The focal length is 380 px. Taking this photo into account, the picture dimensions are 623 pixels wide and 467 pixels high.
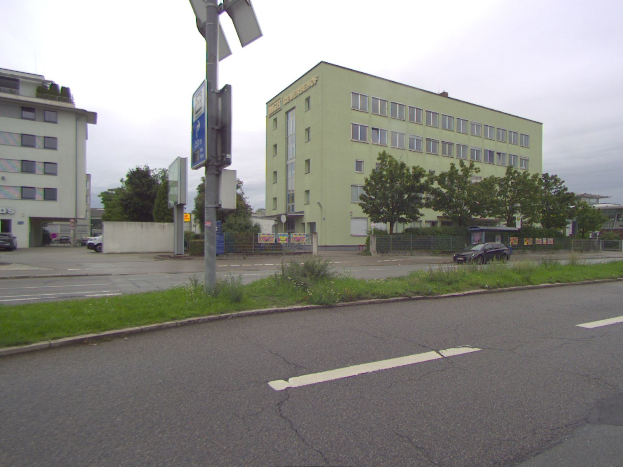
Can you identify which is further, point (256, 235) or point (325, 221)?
point (325, 221)

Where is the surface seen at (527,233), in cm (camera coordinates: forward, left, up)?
(4183, -2374, 2)

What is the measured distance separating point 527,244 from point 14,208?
181ft

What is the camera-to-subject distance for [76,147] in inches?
1727

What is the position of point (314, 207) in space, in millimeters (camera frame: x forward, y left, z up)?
(40502, -289, 2607)

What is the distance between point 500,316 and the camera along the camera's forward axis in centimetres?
704

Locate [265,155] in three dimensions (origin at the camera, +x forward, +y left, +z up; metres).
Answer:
(51.64, 6.17, 10.13)

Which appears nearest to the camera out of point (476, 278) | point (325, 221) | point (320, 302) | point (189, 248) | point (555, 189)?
point (320, 302)

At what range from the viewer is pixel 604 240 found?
185 ft

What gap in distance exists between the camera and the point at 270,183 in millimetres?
50411

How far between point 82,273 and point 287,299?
42.2ft

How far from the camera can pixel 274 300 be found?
25.0 ft

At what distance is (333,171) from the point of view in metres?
40.6

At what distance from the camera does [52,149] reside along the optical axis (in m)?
42.4

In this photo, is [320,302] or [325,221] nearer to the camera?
[320,302]

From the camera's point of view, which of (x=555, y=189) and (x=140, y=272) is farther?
(x=555, y=189)

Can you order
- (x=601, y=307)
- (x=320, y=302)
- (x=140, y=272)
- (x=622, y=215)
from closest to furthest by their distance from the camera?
(x=320, y=302)
(x=601, y=307)
(x=140, y=272)
(x=622, y=215)

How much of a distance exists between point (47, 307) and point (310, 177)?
35.9 meters

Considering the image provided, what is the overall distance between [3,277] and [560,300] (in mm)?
18882

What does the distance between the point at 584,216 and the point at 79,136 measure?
62040mm

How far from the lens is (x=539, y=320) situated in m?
6.82

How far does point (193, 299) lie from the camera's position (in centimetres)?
697

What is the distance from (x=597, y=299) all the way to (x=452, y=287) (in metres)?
3.25
